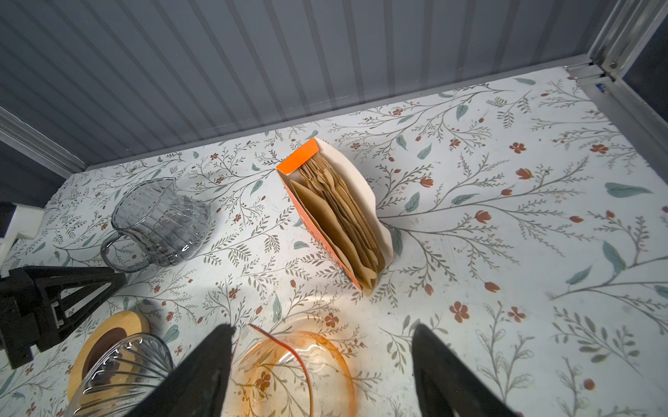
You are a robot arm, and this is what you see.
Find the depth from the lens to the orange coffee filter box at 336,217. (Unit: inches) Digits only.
9.2

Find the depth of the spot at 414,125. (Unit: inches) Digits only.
14.6

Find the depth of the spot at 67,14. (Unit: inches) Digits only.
15.2

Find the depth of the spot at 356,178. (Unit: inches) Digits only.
9.2

